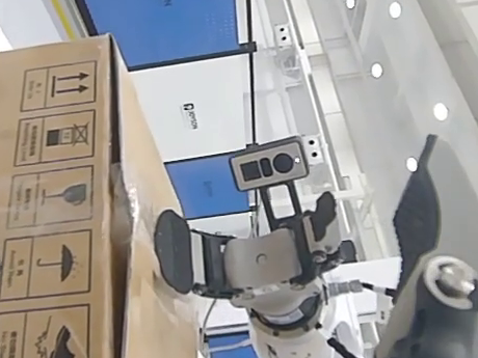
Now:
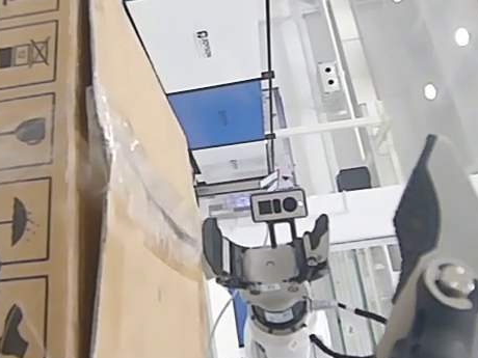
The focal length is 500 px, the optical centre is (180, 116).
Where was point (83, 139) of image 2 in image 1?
[112, 201]
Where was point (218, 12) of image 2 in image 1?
[206, 86]
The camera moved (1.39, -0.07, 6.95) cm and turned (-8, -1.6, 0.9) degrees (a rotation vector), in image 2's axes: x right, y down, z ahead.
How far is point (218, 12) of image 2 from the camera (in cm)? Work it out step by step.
Match in image 1: (206, 86)
Lens distortion: small
Corrected for the turn = (206, 86) rotated by (8, 1.6, -0.9) degrees = (220, 14)
Parallax in x = 220 − 218 = 2 px, too small to triangulate
Depth by eye ≈ 371.7 cm
